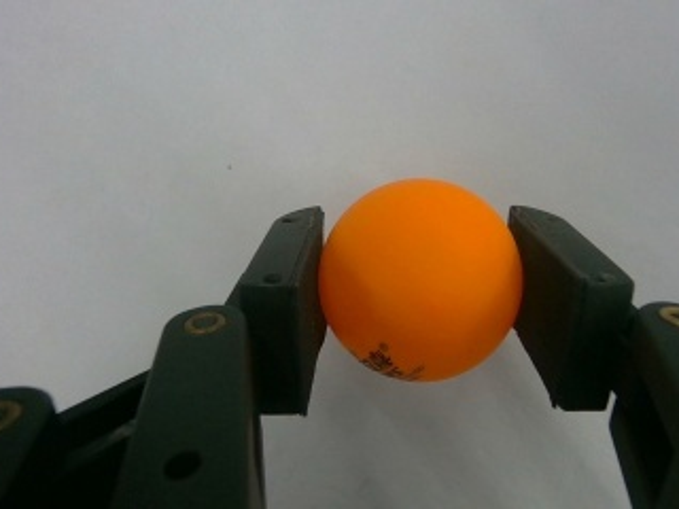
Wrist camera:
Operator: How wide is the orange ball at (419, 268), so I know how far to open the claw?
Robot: Around 4.1 cm
